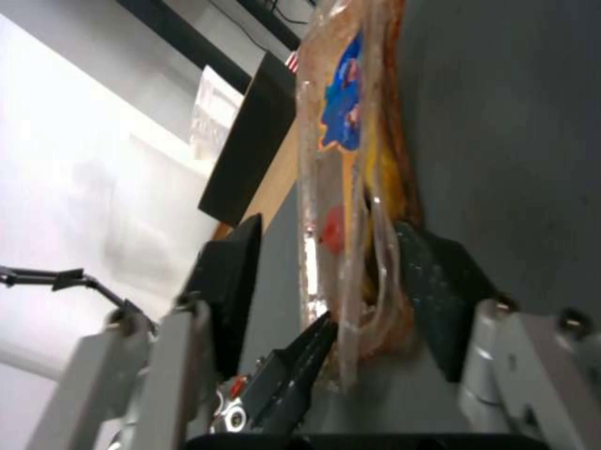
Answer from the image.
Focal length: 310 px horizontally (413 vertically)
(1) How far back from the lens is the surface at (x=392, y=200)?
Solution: The surface at (x=392, y=200) sits about 155 millimeters away.
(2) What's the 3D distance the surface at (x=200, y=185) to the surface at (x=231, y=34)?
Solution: Somewhere around 441 millimeters.
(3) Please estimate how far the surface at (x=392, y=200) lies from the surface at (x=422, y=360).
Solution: Best guess: 59 millimeters.
